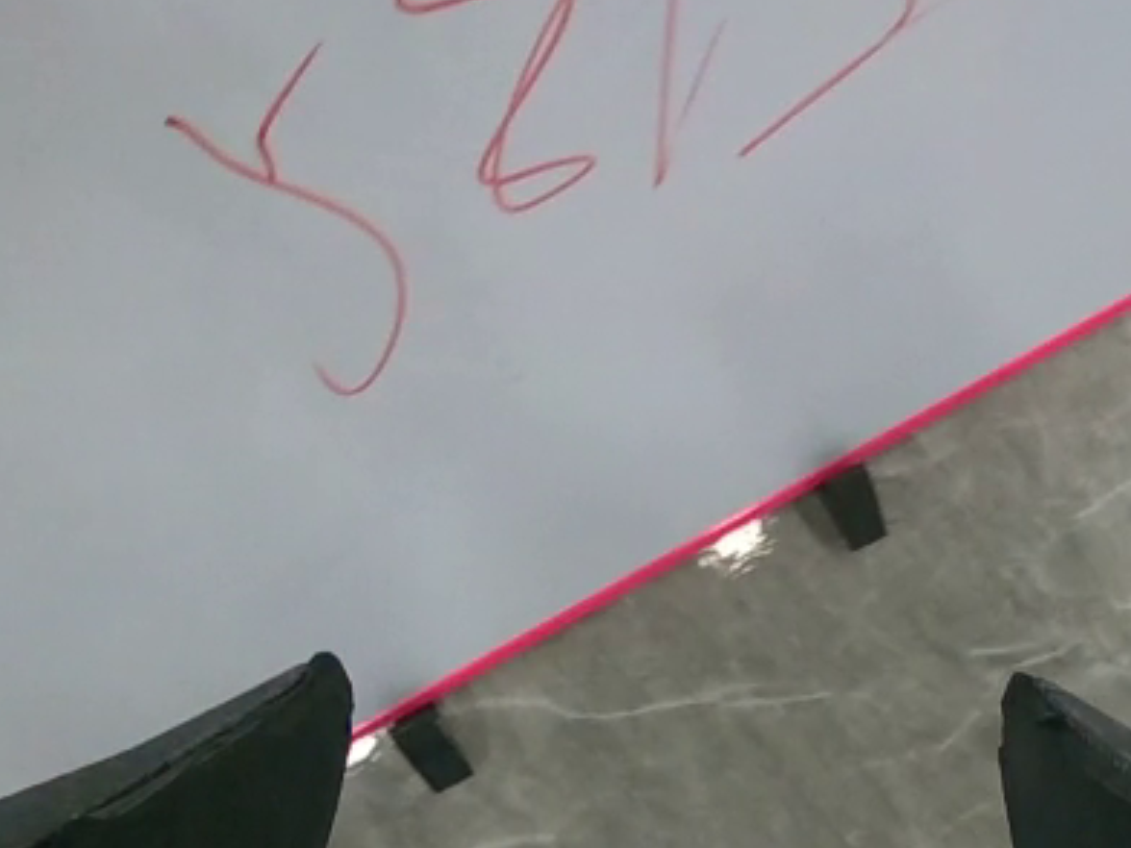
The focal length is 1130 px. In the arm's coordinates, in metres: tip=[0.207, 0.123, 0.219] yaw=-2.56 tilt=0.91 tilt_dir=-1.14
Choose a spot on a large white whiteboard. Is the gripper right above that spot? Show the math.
Large white whiteboard: pixel (878, 122)
Spot straight below the gripper: (573, 627)
Offset right in the picture: about 0.060 m
Offset up in the picture: about 0.120 m
Picture right, in the arm's axes = (cos(yaw), sin(yaw)) = (cos(-2.56), sin(-2.56)) = (-0.836, -0.549)
Picture up, in the arm's axes = (-sin(yaw), cos(yaw)) = (0.549, -0.836)
Move = offset right * picture right + offset up * picture up = 0.060 * (-0.836, -0.549) + 0.120 * (0.549, -0.836) = (0.016, -0.133) m
New position = tip + move = (0.207, 0.123) + (0.016, -0.133) = (0.223, -0.010) m
Length of the move = sqrt(0.016^2 + (-0.133)^2) = 0.134 m
Lined up (within 0.02 m)? 0.134 >= 0.02, so no
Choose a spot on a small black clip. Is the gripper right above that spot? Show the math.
Small black clip: pixel (422, 739)
Spot straight below the gripper: (573, 627)
Offset right in the picture: about -0.045 m
Offset up in the picture: about -0.032 m
Picture right, in the arm's axes = (cos(yaw), sin(yaw)) = (cos(-2.56), sin(-2.56)) = (-0.836, -0.549)
Picture up, in the arm's axes = (-sin(yaw), cos(yaw)) = (0.549, -0.836)
Move = offset right * picture right + offset up * picture up = -0.045 * (-0.836, -0.549) + (-0.032) * (0.549, -0.836) = (0.020, 0.051) m
New position = tip + move = (0.207, 0.123) + (0.020, 0.051) = (0.227, 0.174) m
Length of the move = sqrt(0.020^2 + 0.051^2) = 0.055 m
Lined up (within 0.02 m)? 0.055 >= 0.02, so no
